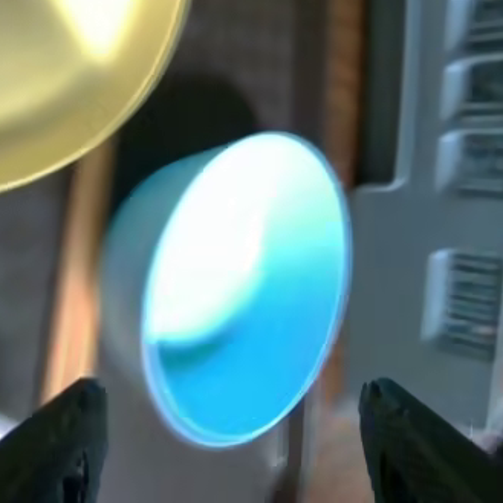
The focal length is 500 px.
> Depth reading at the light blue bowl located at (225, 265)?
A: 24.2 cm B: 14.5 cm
A
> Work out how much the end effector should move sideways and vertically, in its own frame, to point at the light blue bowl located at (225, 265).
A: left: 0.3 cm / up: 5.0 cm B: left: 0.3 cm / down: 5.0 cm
B
